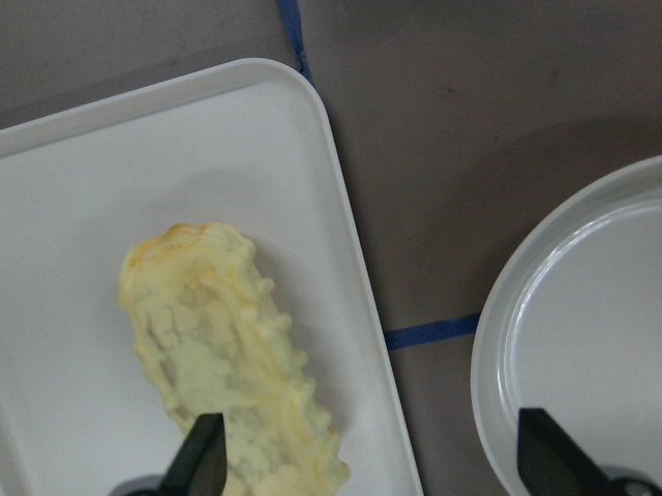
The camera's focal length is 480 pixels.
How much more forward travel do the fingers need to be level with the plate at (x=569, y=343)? 7.3 centimetres in the pointing direction.
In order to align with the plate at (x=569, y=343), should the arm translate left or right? It's right for the plate at (x=569, y=343).
